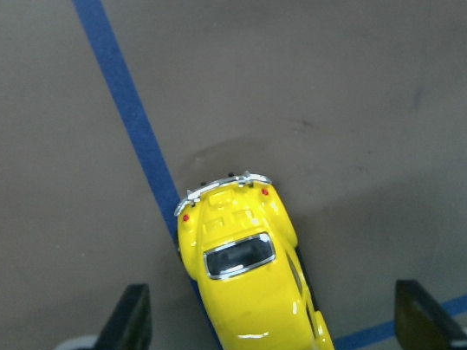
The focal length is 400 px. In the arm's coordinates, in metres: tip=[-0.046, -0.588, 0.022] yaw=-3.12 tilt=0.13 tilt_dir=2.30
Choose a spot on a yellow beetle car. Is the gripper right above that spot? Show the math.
Yellow beetle car: at (247, 285)
Going straight down, the gripper lands at: (269, 290)
Gap right in the picture ≈ -0.010 m
Gap up in the picture ≈ 0.013 m
Picture right, in the arm's axes = (cos(yaw), sin(yaw)) = (cos(-3.12), sin(-3.12)) = (-1.000, -0.022)
Picture up, in the arm's axes = (-sin(yaw), cos(yaw)) = (0.022, -1.000)
Move = gap right * picture right + gap up * picture up = -0.010 * (-1.000, -0.022) + 0.013 * (0.022, -1.000) = (0.010, -0.013) m
New position = tip + move = (-0.046, -0.588) + (0.010, -0.013) = (-0.036, -0.601) m
Length of the move = sqrt(0.010^2 + (-0.013)^2) = 0.016 m
Lined up (within 0.02 m)? 0.016 < 0.02, so yes
